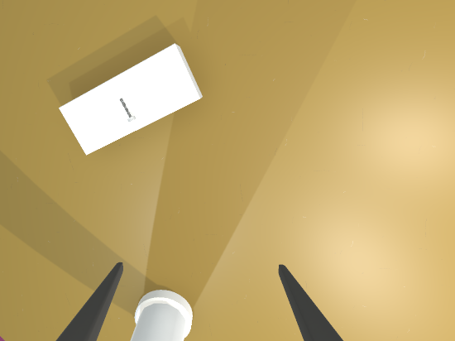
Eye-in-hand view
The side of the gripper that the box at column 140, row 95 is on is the left.
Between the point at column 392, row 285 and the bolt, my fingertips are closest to the bolt.
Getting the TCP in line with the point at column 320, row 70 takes 0.137 meters to the right and 0.082 meters up.
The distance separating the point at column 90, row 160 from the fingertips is 0.329 meters.
